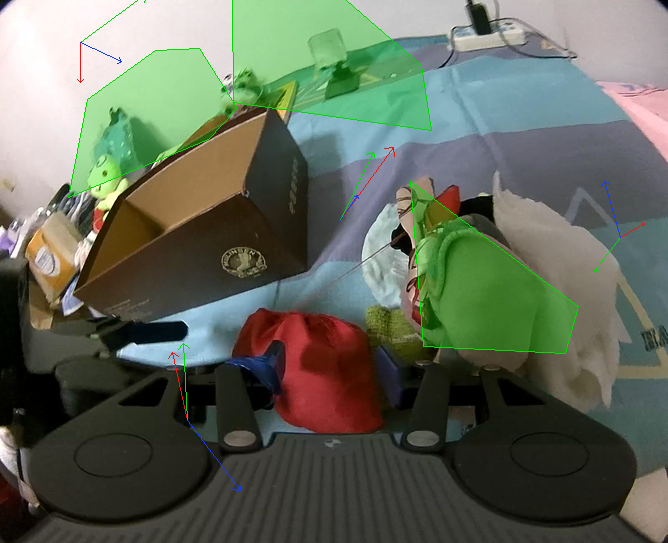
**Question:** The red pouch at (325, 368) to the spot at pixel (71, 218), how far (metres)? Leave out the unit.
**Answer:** 1.004

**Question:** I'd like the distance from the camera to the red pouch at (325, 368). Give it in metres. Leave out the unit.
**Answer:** 0.168

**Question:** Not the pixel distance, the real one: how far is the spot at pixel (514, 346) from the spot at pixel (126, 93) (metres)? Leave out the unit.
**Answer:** 0.999

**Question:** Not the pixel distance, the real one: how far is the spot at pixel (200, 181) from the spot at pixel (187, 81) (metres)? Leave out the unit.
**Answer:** 0.465

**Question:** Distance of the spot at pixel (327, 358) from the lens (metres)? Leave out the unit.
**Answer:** 0.172

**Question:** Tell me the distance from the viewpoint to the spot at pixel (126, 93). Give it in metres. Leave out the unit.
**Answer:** 0.624

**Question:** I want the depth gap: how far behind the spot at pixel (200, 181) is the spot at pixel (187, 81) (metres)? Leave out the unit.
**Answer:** 0.219

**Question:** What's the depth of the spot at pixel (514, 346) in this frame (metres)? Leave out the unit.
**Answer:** 0.114

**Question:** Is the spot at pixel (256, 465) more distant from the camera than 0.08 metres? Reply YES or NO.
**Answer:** NO

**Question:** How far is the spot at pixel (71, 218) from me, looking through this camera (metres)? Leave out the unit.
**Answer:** 0.702

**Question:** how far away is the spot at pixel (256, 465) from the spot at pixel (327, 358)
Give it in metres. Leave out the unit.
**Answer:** 0.121

